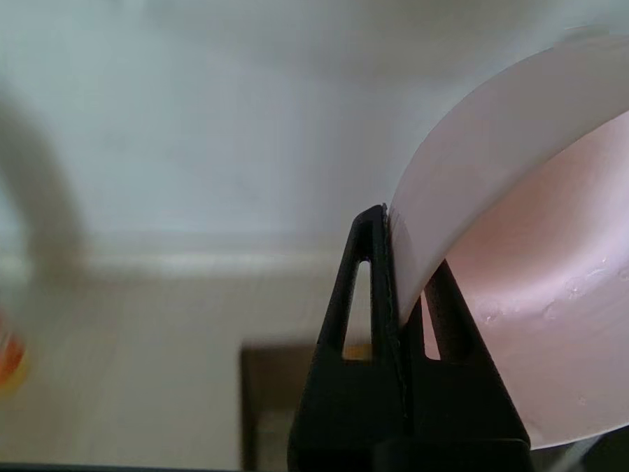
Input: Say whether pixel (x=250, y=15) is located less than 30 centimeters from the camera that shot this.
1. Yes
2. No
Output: 2.
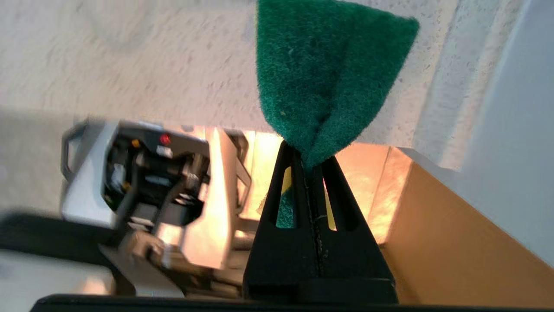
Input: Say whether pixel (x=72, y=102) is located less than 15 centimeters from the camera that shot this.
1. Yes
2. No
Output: 2.
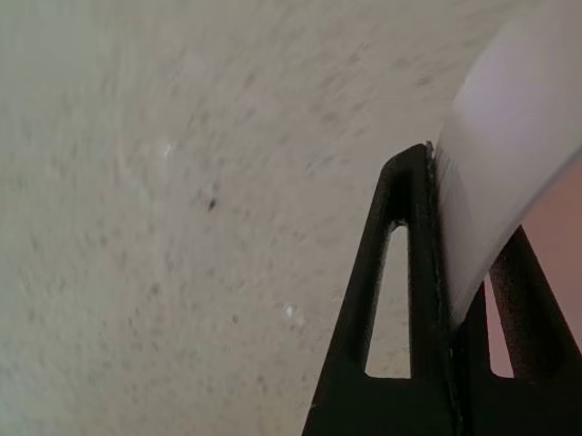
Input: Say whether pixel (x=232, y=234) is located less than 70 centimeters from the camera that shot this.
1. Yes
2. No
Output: 1.
